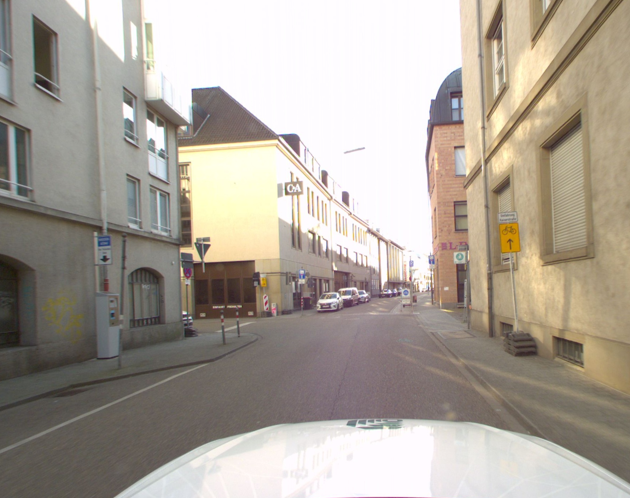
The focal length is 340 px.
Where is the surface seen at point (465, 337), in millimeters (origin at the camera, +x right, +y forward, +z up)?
(4336, 9082, -2498)

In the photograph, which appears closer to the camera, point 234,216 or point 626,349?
point 626,349

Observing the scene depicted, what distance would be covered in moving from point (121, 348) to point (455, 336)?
922 cm

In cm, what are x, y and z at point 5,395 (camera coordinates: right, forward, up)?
(-529, 668, -256)

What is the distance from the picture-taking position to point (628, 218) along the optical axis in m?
3.76

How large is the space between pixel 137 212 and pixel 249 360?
666 centimetres

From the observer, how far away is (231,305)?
2612 centimetres

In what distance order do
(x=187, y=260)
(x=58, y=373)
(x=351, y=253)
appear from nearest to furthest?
(x=58, y=373) < (x=187, y=260) < (x=351, y=253)

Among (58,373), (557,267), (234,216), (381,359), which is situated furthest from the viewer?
(234,216)

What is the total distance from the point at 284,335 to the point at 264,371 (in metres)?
6.18

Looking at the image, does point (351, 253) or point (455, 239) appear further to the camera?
point (351, 253)

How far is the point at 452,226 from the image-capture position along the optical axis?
891 inches

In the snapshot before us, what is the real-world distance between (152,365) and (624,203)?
9.41 metres

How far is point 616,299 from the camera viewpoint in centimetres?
391

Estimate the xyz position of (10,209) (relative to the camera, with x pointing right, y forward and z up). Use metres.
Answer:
(-6.05, 8.22, 0.72)

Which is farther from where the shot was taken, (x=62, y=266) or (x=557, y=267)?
(x=62, y=266)

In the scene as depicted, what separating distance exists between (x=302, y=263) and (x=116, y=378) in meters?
22.4

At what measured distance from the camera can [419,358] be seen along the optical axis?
23.4 ft

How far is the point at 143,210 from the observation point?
1227 cm

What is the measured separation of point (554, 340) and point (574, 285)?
126 centimetres

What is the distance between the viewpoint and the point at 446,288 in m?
22.3

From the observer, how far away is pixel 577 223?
516 centimetres

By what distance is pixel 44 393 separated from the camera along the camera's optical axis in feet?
22.0
